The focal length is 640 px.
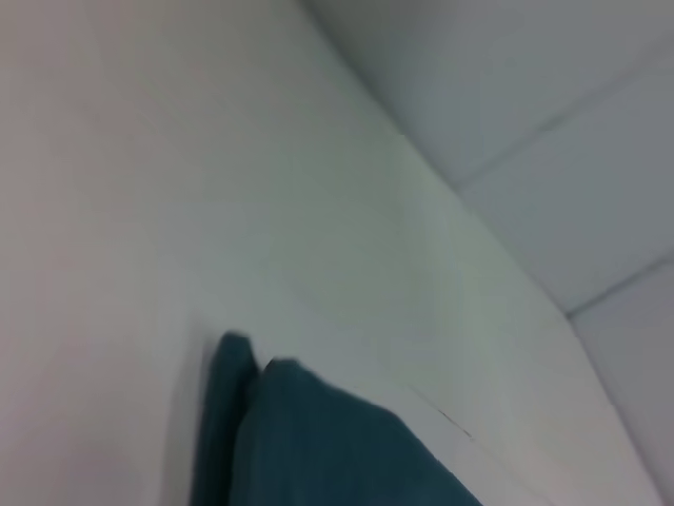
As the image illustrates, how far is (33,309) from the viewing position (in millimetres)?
221

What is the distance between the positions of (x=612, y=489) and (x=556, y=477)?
0.601ft

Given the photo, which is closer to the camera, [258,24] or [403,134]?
[258,24]

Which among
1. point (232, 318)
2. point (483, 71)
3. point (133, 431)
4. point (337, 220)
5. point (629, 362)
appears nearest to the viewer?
point (133, 431)

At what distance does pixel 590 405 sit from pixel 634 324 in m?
0.258

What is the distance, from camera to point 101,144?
12.20 inches

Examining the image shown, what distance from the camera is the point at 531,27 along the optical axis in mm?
852

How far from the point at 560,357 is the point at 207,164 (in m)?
0.679

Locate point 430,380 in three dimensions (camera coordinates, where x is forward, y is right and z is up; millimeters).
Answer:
(464, 72, -89)

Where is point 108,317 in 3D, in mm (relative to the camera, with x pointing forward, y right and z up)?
(248, -85, -23)

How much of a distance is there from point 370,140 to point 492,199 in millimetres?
333

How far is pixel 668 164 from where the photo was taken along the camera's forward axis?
991mm

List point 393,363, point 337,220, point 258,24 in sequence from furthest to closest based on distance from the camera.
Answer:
1. point 258,24
2. point 337,220
3. point 393,363

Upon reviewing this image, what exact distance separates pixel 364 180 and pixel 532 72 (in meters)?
0.392

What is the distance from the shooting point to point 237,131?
452mm

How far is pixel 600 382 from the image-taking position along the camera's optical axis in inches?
41.12

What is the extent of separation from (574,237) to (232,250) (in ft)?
2.781

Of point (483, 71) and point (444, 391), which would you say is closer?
point (444, 391)

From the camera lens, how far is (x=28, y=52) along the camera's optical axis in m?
0.305

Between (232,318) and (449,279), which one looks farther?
(449,279)

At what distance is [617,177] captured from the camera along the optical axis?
999 millimetres

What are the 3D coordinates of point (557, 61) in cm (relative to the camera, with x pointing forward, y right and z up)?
(88.2, 31.0, 26.7)

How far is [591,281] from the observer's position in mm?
1122
